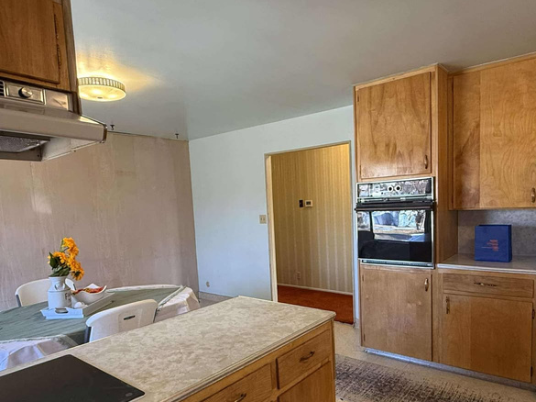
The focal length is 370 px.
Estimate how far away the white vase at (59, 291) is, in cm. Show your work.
Opposite edges: (59, 276), (59, 309)
Real size ~ 21.4 cm
Size in the image = 309 - 276 = 33 px
Depth = focal length * real size / size in the image = 370 * 21.4 / 33 = 239.9 cm
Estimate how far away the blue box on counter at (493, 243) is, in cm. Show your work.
Opposite edges: (493, 224), (493, 262)
Real size ~ 28.5 cm
Size in the image = 262 - 224 = 38 px
Depth = focal length * real size / size in the image = 370 * 28.5 / 38 = 277.5 cm
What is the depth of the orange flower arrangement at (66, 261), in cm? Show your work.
Opposite edges: (70, 237), (71, 279)
Real size ~ 27.6 cm
Size in the image = sqrt((71 - 70)**2 + (279 - 237)**2) = 42 px
Depth = focal length * real size / size in the image = 370 * 27.6 / 42 = 243.1 cm
